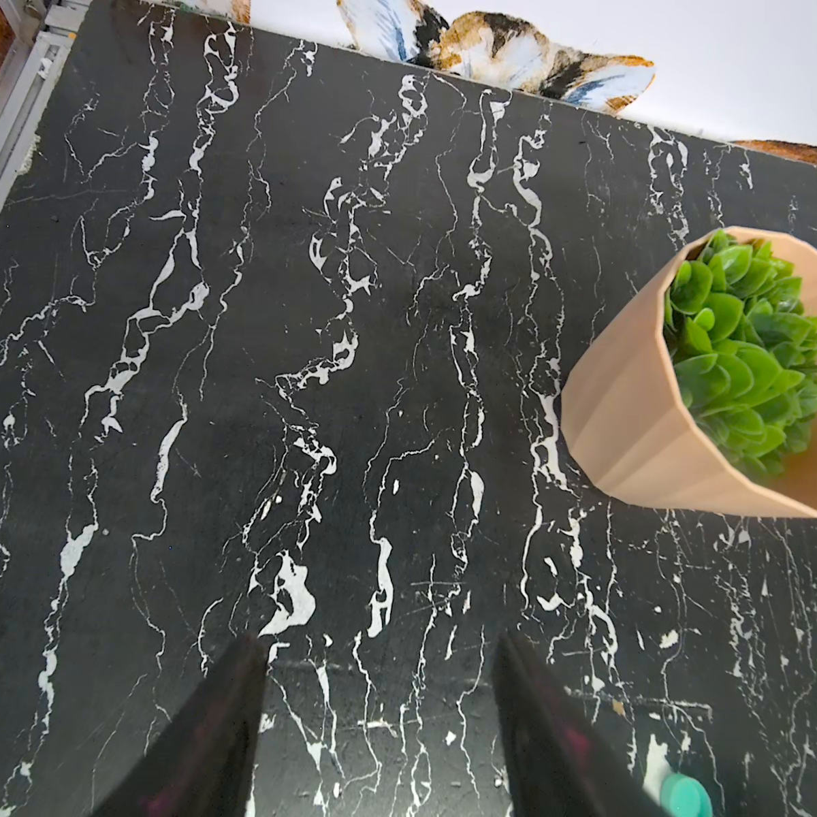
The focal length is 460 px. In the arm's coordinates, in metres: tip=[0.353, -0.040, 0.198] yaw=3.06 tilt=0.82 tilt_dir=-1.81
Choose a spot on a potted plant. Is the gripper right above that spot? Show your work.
Potted plant: at (664, 455)
Going straight down, the gripper lands at: (333, 602)
Gap right in the picture: about 0.148 m
Gap up in the picture: about 0.062 m
Picture right, in the arm's axes = (cos(yaw), sin(yaw)) = (cos(3.06), sin(3.06)) = (-0.997, 0.082)
Picture up, in the arm's axes = (-sin(yaw), cos(yaw)) = (-0.082, -0.997)
Move = gap right * picture right + gap up * picture up = 0.148 * (-0.997, 0.082) + 0.062 * (-0.082, -0.997) = (-0.153, -0.050) m
New position = tip + move = (0.353, -0.040) + (-0.153, -0.050) = (0.200, -0.090) m
Distance to move = sqrt((-0.153)^2 + (-0.050)^2) = 0.161 m
Lined up (within 0.02 m)? 0.161 >= 0.02, so no
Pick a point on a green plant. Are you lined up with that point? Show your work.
Green plant: at (741, 335)
Going straight down, the gripper lands at: (333, 602)
Gap right in the picture: about 0.172 m
Gap up in the picture: about 0.107 m
Picture right, in the arm's axes = (cos(yaw), sin(yaw)) = (cos(3.06), sin(3.06)) = (-0.997, 0.082)
Picture up, in the arm's axes = (-sin(yaw), cos(yaw)) = (-0.082, -0.997)
Move = gap right * picture right + gap up * picture up = 0.172 * (-0.997, 0.082) + 0.107 * (-0.082, -0.997) = (-0.180, -0.093) m
New position = tip + move = (0.353, -0.040) + (-0.180, -0.093) = (0.173, -0.133) m
Distance to move = sqrt((-0.180)^2 + (-0.093)^2) = 0.203 m
Lined up (within 0.02 m)? 0.203 >= 0.02, so no
